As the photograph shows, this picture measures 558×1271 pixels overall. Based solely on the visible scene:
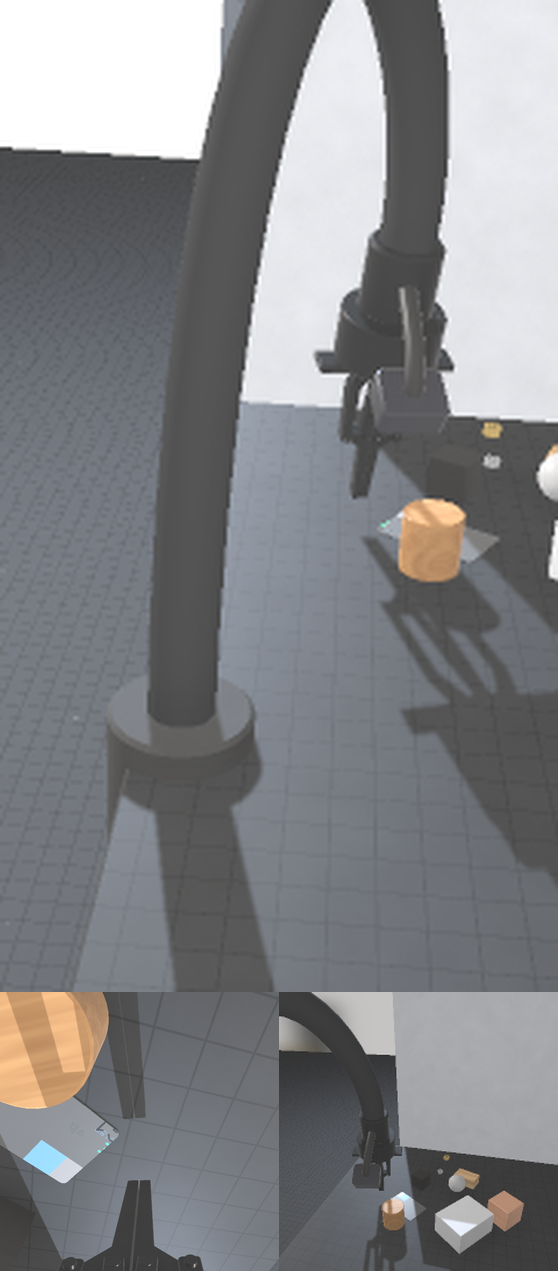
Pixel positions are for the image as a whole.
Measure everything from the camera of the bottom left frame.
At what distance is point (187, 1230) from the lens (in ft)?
0.69

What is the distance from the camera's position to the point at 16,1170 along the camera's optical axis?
18.2 centimetres

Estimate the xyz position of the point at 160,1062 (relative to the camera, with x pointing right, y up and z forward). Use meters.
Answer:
(0.010, 0.035, 0.143)

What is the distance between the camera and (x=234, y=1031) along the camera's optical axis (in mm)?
134

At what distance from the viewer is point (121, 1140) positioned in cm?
16.9

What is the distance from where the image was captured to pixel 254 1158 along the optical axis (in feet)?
0.57

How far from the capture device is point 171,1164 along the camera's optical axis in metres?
0.18

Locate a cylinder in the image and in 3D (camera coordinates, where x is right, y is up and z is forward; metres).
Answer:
(24, 1042), at (-0.036, 0.028, 0.092)

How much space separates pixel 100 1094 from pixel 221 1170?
0.09 m

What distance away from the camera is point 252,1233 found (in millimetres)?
212

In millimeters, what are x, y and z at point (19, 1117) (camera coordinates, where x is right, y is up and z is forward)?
(-65, 7, 161)

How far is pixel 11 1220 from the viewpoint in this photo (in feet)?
0.61

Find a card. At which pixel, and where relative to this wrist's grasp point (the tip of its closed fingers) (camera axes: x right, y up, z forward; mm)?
(28, 1130), offset (-62, 32, 8)
